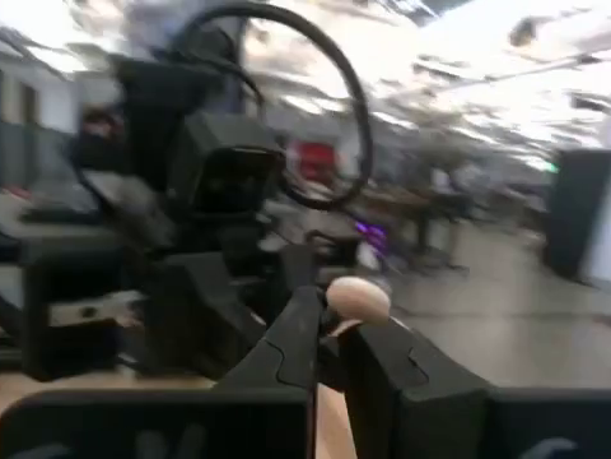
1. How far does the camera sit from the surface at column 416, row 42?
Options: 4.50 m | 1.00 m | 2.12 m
4.50 m
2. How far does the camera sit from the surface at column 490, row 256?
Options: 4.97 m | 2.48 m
4.97 m
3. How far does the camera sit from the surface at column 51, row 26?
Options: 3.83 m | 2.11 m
3.83 m
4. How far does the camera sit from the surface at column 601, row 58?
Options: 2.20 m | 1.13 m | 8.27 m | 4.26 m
4.26 m
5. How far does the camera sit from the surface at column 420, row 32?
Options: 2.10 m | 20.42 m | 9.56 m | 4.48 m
4.48 m
